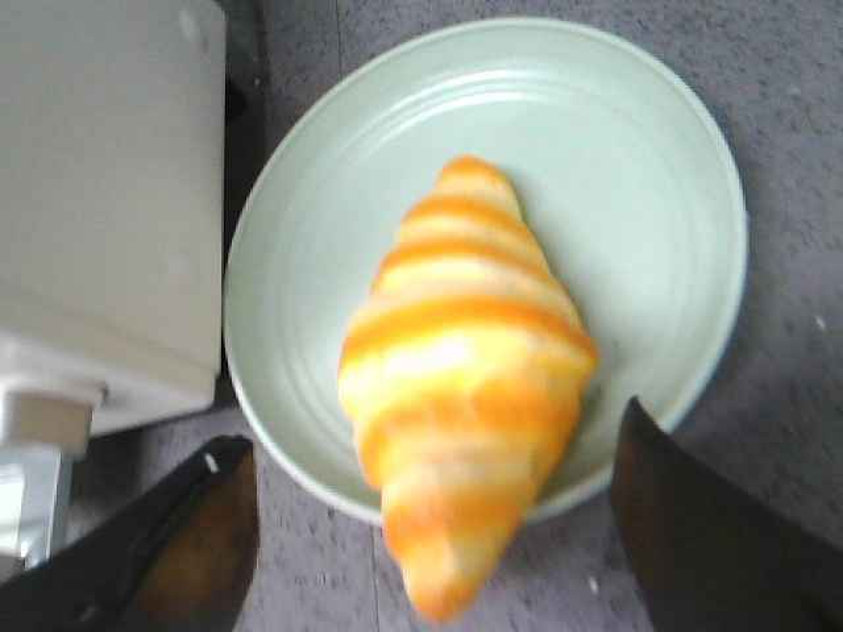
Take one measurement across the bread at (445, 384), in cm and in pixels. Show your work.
Actual size ≈ 7.6 cm
Endpoints: (346, 333), (565, 447)
Apparent size = √((565 - 346)² + (447 - 333)²) = 247 px
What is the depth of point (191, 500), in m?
0.09
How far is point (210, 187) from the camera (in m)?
0.28
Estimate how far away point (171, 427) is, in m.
0.29
